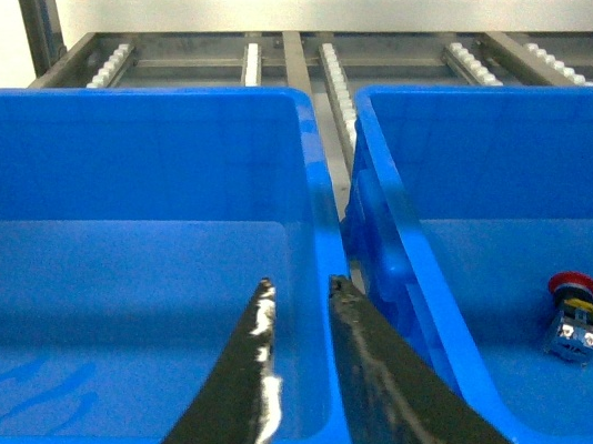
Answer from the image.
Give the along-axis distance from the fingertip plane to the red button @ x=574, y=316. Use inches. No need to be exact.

Approx. 7 in.

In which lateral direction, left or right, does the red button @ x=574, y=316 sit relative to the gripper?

Hmm, right.

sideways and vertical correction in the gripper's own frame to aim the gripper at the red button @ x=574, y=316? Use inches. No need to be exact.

It's 10 in right and 8 in down in the gripper's frame.

